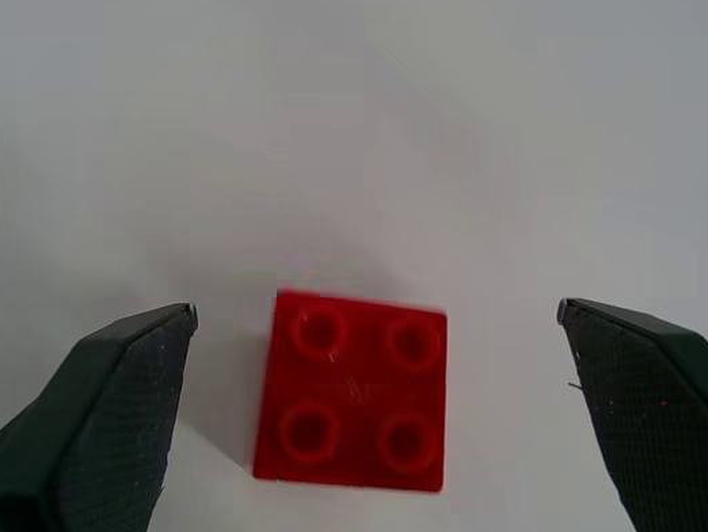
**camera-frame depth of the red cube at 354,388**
Looks like 3.7 in.

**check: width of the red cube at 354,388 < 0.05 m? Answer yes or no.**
Yes.

